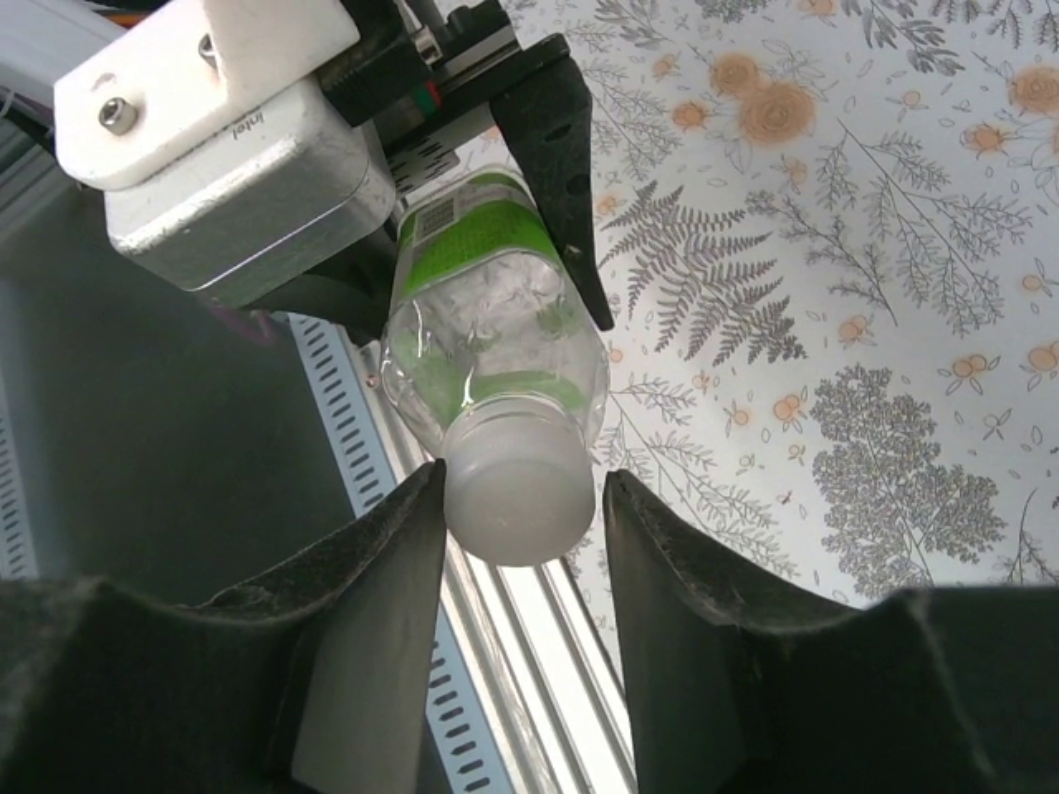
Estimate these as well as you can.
Of the bottle and the white cap, which sits deeper in the scene? Return JSON.
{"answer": "bottle"}
Is the width of the white cap above 1.6 cm? Return JSON.
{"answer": true}
Estimate the bottle's real width, not how big it looks in the image. Use centimetres. No need to be exact. Return JSON.
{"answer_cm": 6}
